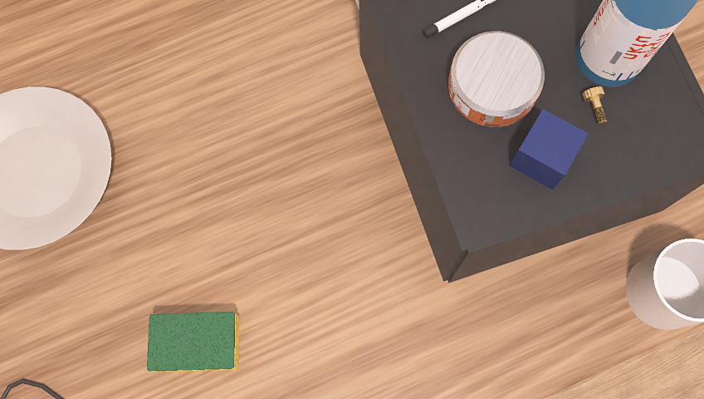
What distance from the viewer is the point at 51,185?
2.830ft

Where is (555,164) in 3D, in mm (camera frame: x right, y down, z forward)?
(175, -30, 636)

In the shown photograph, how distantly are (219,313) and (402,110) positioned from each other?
28.8 centimetres

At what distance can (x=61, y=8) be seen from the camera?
3.048 ft

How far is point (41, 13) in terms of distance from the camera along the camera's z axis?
0.93 m

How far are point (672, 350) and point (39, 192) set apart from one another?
1.43 meters

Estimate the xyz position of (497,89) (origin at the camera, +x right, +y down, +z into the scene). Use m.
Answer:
(0.131, -0.099, 0.666)

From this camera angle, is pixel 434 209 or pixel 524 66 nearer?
pixel 524 66

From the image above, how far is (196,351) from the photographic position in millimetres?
777

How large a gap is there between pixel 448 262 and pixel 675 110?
26.0cm

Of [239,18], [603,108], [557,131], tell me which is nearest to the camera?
[557,131]

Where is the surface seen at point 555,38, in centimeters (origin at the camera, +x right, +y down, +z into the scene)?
(19.8, -15.6, 71.7)

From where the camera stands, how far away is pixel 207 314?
0.79 m

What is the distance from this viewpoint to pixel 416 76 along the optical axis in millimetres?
709

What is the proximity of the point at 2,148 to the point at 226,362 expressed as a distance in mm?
379

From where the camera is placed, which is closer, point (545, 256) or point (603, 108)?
point (603, 108)

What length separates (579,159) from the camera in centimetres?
68.4

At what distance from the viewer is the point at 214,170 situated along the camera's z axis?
0.87m

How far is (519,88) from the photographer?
666 mm

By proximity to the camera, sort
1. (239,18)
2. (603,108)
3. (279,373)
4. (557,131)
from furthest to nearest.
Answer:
(239,18), (279,373), (603,108), (557,131)

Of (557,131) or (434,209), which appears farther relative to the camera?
(434,209)

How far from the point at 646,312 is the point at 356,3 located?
1.610 ft

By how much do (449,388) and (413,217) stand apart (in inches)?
7.61
